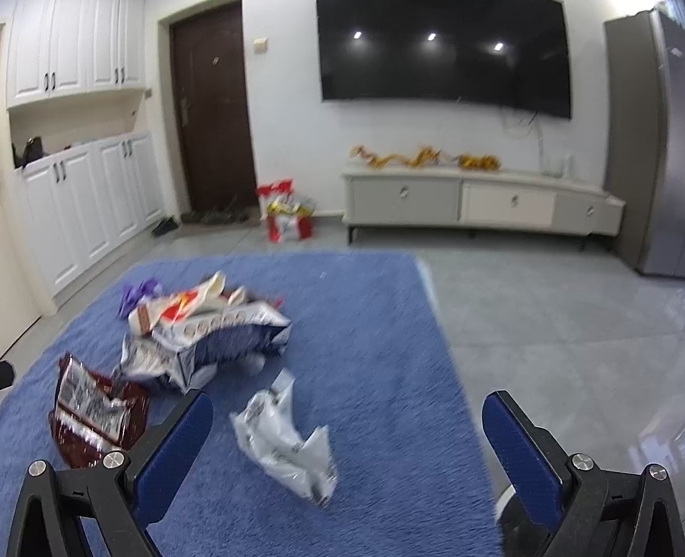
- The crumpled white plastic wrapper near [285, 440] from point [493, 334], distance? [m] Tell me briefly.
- About 1.01 m, straight-line.
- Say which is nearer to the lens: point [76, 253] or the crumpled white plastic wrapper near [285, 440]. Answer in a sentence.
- The nearer one is the crumpled white plastic wrapper near [285, 440].
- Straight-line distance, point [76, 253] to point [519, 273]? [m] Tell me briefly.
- Around 2.65 m, point to point.
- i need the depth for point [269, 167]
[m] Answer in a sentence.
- It's roughly 1.93 m from the lens.
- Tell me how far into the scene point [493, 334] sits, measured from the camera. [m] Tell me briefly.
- Roughly 1.00 m.
